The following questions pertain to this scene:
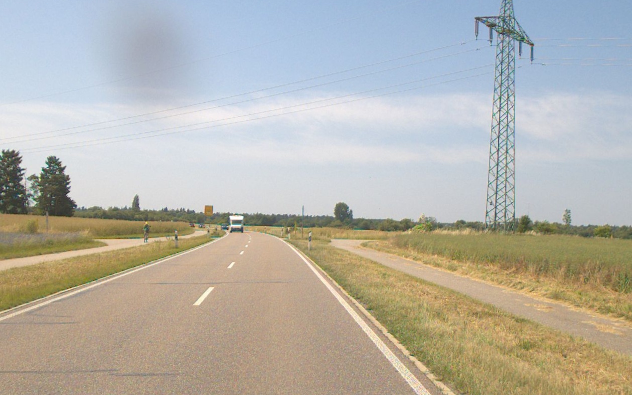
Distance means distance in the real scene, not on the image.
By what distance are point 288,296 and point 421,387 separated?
30.2 feet

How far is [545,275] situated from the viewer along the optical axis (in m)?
26.8

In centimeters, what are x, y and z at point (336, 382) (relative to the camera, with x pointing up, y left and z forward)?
(-170, -20, 779)

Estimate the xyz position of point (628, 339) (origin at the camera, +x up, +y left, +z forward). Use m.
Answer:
(-2.18, -5.00, 13.08)

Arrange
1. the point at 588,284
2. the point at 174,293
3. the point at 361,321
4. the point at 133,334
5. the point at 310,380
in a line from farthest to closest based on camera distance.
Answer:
1. the point at 588,284
2. the point at 174,293
3. the point at 361,321
4. the point at 133,334
5. the point at 310,380

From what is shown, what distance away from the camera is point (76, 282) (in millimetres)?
19120

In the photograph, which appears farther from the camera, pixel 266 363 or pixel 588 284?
pixel 588 284

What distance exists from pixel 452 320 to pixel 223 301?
5.17 m

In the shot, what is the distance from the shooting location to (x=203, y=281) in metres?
20.6

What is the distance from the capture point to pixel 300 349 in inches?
386

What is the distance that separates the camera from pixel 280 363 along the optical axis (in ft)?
28.5

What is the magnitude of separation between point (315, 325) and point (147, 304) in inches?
162

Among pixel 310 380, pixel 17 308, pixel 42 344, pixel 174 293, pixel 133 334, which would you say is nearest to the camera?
pixel 310 380

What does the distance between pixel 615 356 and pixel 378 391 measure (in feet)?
13.0

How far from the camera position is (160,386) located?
24.3 ft

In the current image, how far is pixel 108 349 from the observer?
9659 millimetres

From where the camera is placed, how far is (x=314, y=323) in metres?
12.3

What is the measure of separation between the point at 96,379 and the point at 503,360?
4.08m

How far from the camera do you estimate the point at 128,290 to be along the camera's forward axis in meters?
18.0

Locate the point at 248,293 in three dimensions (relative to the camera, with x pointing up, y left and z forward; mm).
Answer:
(-1939, 1439, 17193)

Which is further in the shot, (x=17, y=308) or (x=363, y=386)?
(x=17, y=308)

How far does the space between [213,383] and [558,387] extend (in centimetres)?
312

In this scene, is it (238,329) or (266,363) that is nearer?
(266,363)
